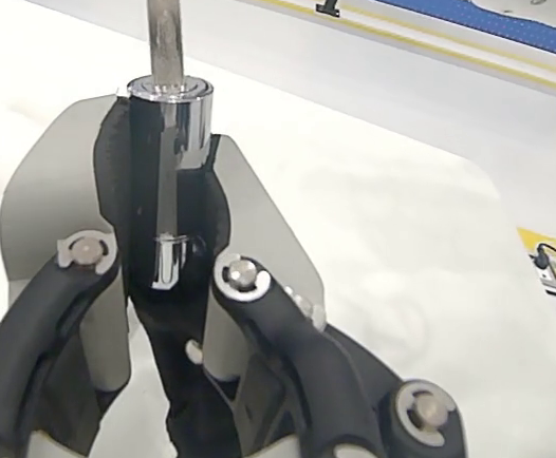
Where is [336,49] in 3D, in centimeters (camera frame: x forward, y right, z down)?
(241.4, 28.8, -85.4)

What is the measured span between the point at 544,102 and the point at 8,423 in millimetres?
2946

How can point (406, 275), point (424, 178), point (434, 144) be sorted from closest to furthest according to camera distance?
point (406, 275) → point (424, 178) → point (434, 144)

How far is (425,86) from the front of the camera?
237.2 centimetres

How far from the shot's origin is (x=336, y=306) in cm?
35.0

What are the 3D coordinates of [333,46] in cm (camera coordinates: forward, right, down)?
(242.1, 27.5, -86.8)

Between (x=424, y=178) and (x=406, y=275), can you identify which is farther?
(x=424, y=178)

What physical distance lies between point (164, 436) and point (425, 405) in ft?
0.612

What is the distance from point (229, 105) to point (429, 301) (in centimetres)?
24.9

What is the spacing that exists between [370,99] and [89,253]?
2146 mm

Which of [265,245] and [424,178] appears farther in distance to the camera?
[424,178]

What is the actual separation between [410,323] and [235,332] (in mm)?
289

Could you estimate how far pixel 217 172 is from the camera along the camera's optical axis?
4.49 inches

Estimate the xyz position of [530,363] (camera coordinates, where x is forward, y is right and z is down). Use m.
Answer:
(0.374, 0.159, 0.084)

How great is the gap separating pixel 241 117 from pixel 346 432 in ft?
1.409

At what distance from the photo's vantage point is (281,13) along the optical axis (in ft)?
8.443

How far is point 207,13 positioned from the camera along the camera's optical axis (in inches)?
91.13

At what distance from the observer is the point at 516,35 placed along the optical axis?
113.71 inches

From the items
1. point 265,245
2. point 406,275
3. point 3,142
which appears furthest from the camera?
point 406,275

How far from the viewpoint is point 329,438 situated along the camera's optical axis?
0.246 ft

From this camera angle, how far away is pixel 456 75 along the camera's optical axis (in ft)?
8.489

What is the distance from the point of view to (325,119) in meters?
0.536

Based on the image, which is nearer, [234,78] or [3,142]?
[3,142]
